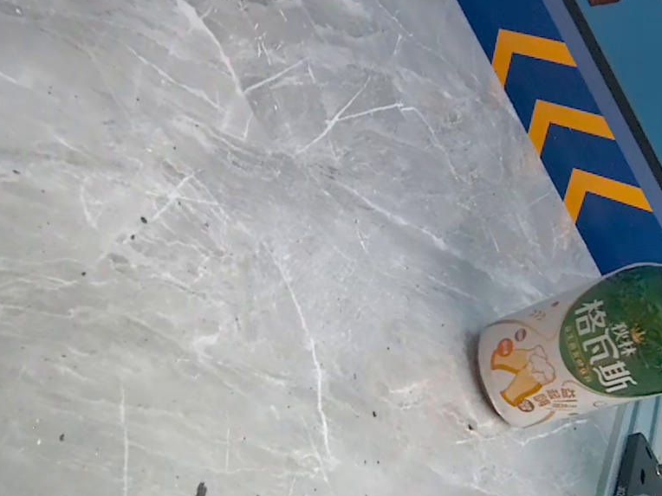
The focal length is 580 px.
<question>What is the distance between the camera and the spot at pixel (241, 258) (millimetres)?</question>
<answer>257 millimetres or so.</answer>
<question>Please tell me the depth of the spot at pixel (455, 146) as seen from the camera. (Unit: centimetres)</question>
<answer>About 46.3 centimetres.</answer>
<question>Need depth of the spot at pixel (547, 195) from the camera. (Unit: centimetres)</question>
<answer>57.3 centimetres from the camera.</answer>
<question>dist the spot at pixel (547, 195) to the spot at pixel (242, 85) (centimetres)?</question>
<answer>The distance is about 36.9 centimetres.</answer>
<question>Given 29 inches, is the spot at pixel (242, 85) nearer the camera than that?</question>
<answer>Yes.</answer>
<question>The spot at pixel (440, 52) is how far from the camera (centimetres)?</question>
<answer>That's 51.3 centimetres.</answer>
